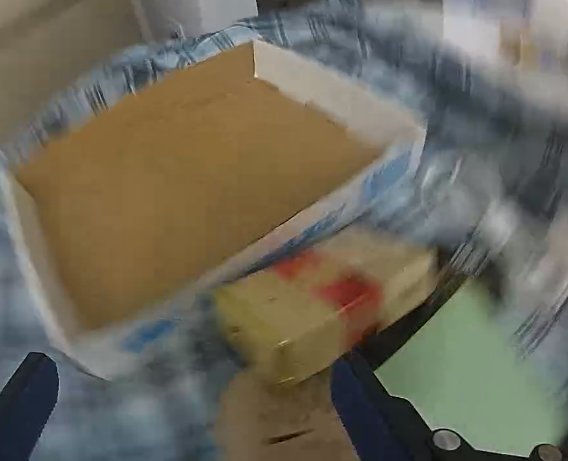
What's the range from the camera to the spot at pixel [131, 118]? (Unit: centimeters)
29.7 cm
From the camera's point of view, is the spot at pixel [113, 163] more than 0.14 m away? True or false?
true
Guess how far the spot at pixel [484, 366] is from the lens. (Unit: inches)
6.1 in
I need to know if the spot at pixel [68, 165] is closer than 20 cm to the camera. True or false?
false
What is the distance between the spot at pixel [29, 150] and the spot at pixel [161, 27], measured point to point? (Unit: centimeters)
139.6 cm
